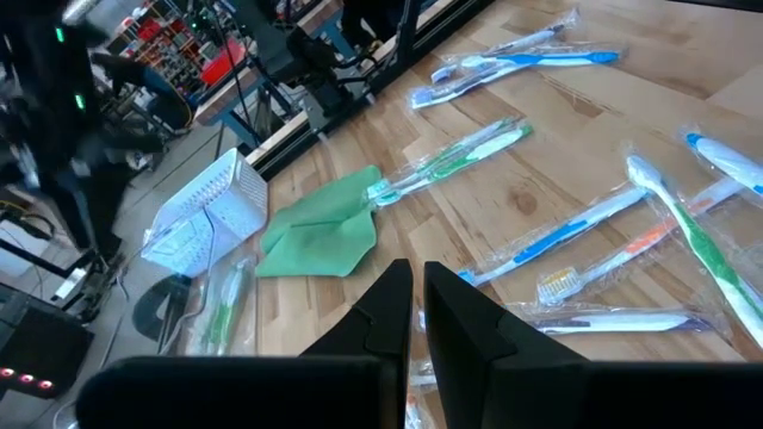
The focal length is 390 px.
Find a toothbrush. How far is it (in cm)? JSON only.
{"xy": [743, 298], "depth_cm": 20.6}
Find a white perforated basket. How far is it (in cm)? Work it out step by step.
Location: (229, 188)
Edge pixels: (155, 263), (260, 176)
Size in pixels = sqrt((260 - 155)^2 + (263 - 176)^2) = 136 px
Actual size ≈ 20.8 cm
Depth = focal length * actual size / size in pixels = 390 * 20.8 / 136 = 59.6 cm
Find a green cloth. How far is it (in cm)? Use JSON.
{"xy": [318, 237], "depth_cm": 46.4}
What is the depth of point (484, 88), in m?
0.49
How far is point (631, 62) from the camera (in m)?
0.37
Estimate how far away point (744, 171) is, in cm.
23.6
